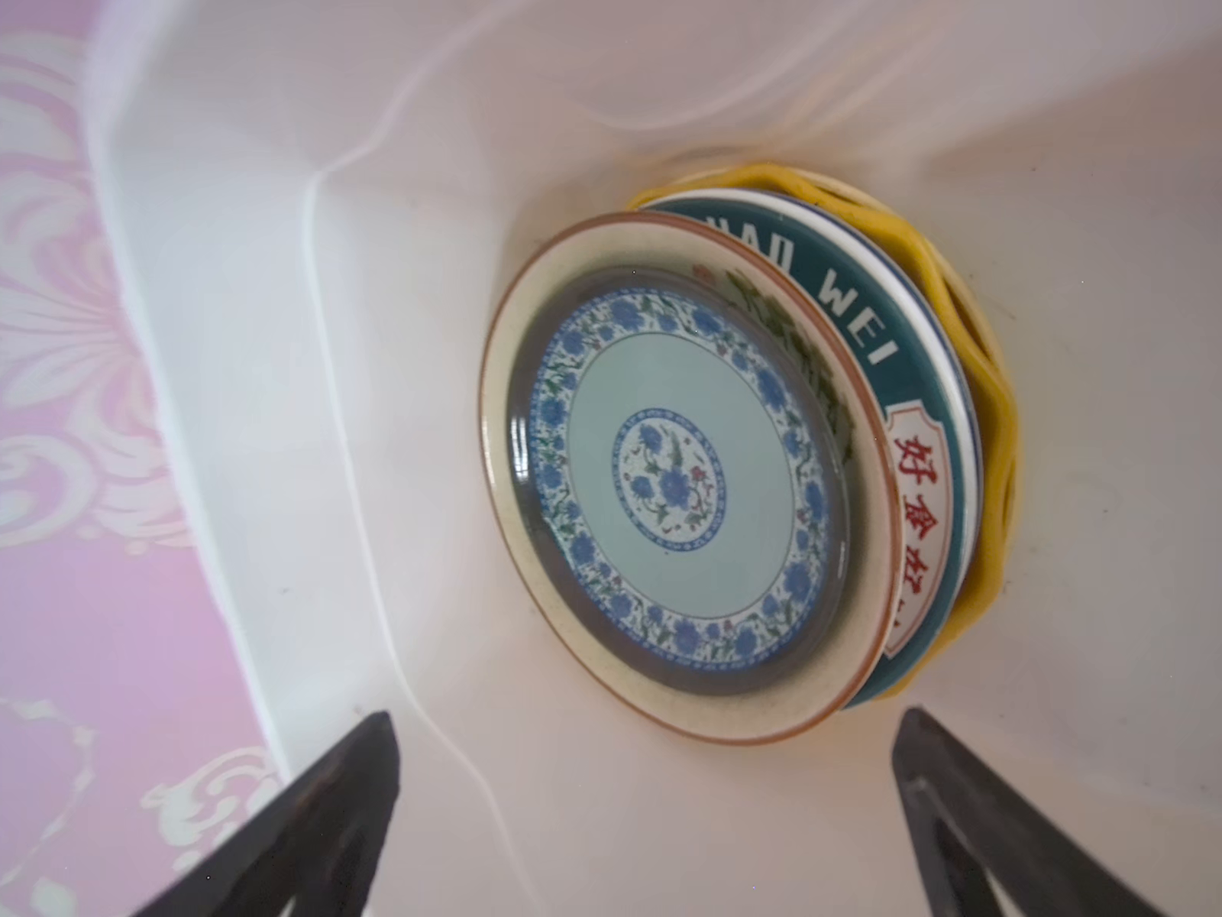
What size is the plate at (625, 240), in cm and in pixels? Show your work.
True size: about 16.6 cm
Edges: (637, 213), (743, 743)
Size in the image = sqrt((743 - 637)^2 + (743 - 213)^2) = 540 px
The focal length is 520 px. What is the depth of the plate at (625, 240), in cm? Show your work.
Depth = focal length * true size / size in the image = 520 * 16.6 / 540 = 16.0 cm
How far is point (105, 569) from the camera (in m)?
0.198
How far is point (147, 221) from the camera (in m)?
0.145
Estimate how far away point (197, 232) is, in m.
0.153
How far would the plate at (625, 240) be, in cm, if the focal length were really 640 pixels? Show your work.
Depth = focal length * true size / size in the image = 640 * 16.6 / 540 = 19.7 cm
